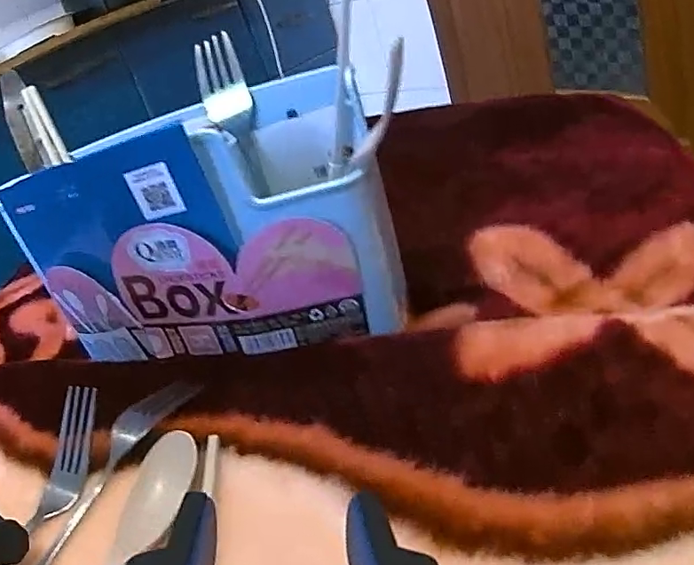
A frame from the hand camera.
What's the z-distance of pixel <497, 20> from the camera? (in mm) Measured from the camera, pixel <497, 20> is 1276 mm away.
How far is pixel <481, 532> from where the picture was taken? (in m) The camera is separated from pixel <481, 532> by 0.155 m.
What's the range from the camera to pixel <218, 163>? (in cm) In this image, the depth of pixel <218, 163> is roughly 21.1 cm.
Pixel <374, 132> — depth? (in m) The camera is separated from pixel <374, 132> by 0.218 m.
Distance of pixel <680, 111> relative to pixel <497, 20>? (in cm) A straight line from pixel <497, 20> to pixel <680, 111> would be 52.2 cm long.
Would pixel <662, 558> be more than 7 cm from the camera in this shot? Yes.
